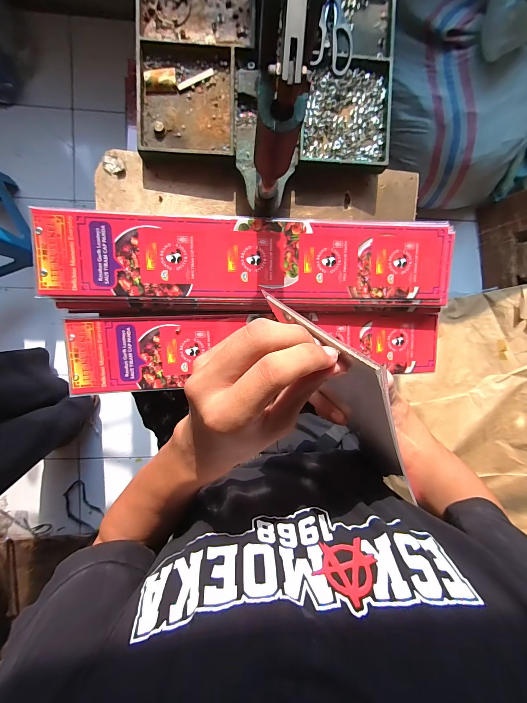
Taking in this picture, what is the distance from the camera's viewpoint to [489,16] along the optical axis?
0.802 meters

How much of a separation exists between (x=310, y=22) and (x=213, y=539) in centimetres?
38.4

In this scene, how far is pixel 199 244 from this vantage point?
41.6 centimetres

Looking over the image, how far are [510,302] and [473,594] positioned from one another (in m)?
1.288

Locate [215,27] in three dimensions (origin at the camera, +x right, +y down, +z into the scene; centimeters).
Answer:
(-6.8, -45.6, 42.0)

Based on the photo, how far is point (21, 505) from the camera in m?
1.203

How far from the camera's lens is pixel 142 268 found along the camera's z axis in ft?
1.345

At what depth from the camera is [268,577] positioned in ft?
0.656

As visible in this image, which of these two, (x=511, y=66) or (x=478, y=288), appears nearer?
(x=511, y=66)

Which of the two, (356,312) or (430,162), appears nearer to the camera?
(356,312)

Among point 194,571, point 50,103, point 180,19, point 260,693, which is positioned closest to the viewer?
point 260,693

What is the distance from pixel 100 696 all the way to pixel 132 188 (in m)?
0.519

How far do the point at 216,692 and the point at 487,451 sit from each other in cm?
143.0

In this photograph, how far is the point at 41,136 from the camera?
1.124 meters

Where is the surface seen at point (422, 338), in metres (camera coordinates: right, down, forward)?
(0.266, -0.022, 0.500)

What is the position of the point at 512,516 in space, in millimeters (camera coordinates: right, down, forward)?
(1022, 677, 1225)

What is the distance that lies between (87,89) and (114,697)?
162.6 cm

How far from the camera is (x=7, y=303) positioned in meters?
1.169

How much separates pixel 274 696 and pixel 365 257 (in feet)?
1.487

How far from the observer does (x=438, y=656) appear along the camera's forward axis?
16.6cm

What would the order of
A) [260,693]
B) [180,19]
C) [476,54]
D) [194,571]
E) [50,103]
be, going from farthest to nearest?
[50,103], [476,54], [180,19], [194,571], [260,693]

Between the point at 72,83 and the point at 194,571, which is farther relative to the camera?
the point at 72,83

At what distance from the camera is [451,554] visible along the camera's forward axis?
239 millimetres
